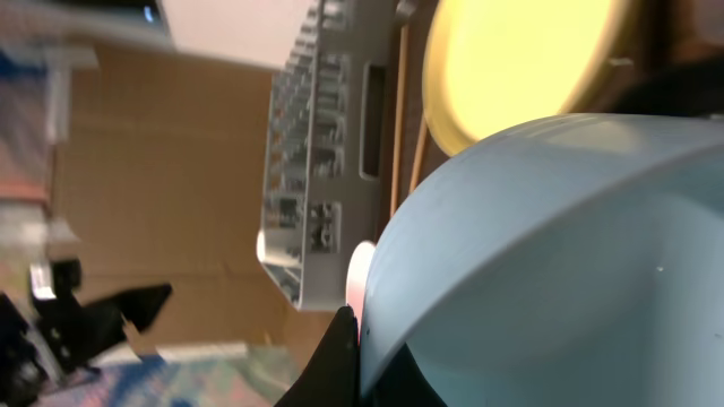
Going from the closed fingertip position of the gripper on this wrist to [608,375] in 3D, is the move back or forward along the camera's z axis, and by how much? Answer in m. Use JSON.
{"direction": "forward", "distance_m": 0.022}

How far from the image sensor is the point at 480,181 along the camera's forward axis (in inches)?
2.81

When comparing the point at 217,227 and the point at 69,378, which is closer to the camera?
the point at 69,378

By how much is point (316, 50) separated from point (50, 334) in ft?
1.39

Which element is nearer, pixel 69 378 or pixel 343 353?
pixel 343 353

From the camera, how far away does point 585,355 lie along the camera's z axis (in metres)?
0.12

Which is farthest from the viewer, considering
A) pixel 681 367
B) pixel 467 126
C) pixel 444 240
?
pixel 467 126

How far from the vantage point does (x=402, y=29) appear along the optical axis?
0.43m

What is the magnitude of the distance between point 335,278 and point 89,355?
269mm

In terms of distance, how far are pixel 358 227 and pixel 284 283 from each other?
0.20 meters

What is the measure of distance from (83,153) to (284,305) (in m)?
0.66

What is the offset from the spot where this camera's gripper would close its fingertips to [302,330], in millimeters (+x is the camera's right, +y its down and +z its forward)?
(-131, 266, 761)

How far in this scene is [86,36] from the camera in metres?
0.93

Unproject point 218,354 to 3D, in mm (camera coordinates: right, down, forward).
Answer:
(-391, 428, 1023)

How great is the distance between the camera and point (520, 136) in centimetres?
8.0

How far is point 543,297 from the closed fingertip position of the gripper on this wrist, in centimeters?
6.4

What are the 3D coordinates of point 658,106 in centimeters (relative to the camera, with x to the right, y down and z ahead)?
(13.9, -4.4, 16.8)

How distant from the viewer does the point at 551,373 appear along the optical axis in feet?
0.40

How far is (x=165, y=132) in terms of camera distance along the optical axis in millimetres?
982

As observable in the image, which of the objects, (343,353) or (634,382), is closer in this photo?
(343,353)

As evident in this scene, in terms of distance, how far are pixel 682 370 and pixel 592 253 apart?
4.4 centimetres

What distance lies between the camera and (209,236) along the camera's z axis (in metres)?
1.02

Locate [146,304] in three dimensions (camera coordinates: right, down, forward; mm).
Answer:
(-277, 135, 477)

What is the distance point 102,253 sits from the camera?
928 mm

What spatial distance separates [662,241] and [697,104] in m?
0.09

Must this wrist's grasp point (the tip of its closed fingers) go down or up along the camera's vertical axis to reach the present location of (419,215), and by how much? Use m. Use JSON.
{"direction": "up", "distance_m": 0.032}

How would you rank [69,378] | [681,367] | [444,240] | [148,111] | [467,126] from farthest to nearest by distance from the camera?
[148,111]
[69,378]
[467,126]
[681,367]
[444,240]
